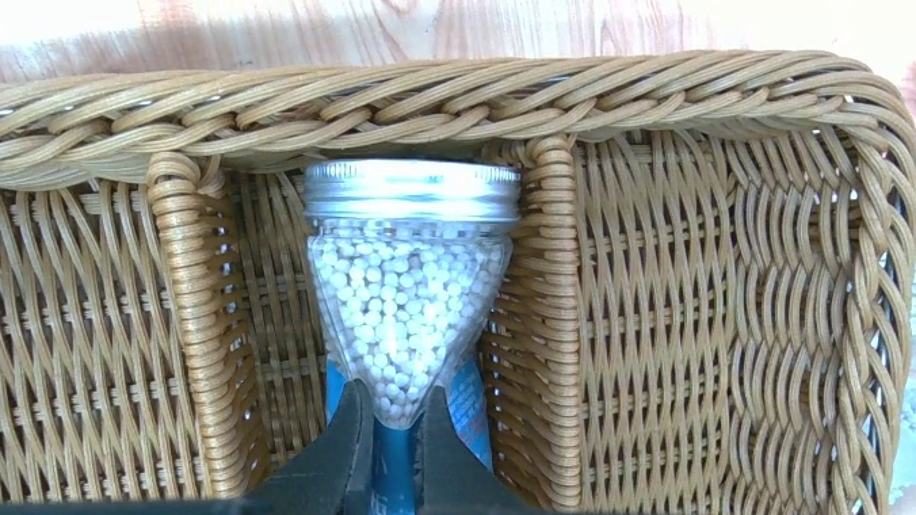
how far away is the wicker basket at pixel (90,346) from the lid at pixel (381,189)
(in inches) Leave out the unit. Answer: 4.5
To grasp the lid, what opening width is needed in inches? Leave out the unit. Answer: 0.5
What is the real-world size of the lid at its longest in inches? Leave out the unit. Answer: 1.9
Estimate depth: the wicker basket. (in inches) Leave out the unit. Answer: 7.0
